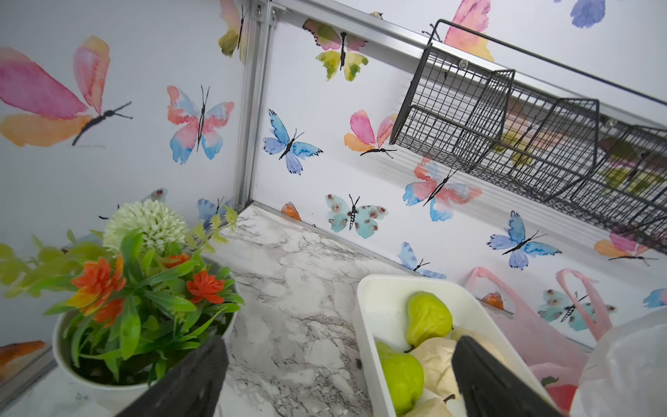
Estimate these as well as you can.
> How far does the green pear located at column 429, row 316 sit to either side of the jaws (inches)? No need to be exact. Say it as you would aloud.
right six inches
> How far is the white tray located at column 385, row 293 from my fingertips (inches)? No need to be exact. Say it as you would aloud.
thirteen inches
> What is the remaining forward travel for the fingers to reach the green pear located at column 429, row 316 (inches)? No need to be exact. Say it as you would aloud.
eight inches
